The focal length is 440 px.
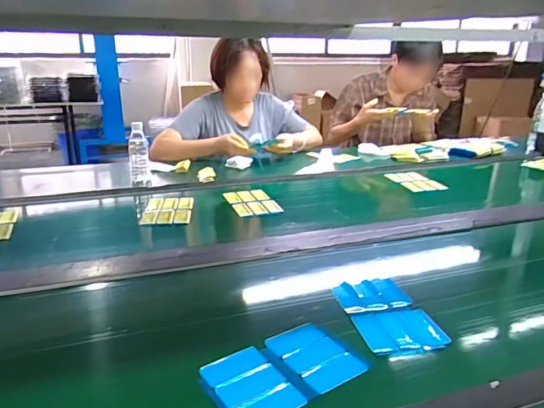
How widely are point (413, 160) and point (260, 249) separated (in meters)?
0.954

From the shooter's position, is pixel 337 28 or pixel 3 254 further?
pixel 337 28

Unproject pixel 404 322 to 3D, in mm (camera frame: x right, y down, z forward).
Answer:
(201, 181, 675)

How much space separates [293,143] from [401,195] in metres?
0.562

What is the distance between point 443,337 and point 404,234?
442mm

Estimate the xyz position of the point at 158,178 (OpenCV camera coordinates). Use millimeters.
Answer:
(-401, -92, 1528)

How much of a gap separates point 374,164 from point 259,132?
0.494m

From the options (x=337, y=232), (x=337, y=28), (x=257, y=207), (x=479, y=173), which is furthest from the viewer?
(x=479, y=173)

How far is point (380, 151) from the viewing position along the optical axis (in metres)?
1.868

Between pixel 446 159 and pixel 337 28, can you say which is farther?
pixel 446 159

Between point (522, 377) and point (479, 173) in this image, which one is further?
point (479, 173)

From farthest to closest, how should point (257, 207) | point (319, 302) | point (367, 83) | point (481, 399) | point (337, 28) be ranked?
point (367, 83)
point (337, 28)
point (257, 207)
point (319, 302)
point (481, 399)

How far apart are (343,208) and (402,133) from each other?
471mm

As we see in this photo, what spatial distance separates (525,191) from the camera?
6.061 feet

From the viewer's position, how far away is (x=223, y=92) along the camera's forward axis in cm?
178.4

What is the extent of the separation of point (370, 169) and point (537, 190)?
0.664 metres

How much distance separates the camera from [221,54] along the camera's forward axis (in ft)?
5.523

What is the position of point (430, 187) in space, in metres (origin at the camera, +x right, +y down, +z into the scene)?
(0.490, -0.053, 1.372)

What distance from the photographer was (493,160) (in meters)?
1.644

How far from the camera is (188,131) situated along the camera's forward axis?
68.84 inches

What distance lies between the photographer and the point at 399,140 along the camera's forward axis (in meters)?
2.159

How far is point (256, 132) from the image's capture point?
184.5 cm

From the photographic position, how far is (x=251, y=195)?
124.2 centimetres
